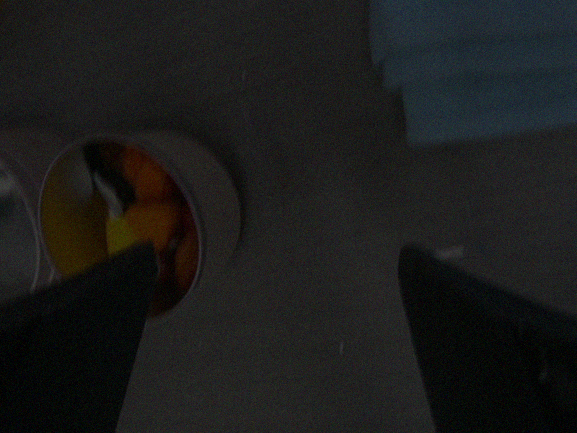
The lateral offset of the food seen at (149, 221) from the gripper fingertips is 3.2 inches to the left.
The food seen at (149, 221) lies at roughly 10.2 inches from the camera.
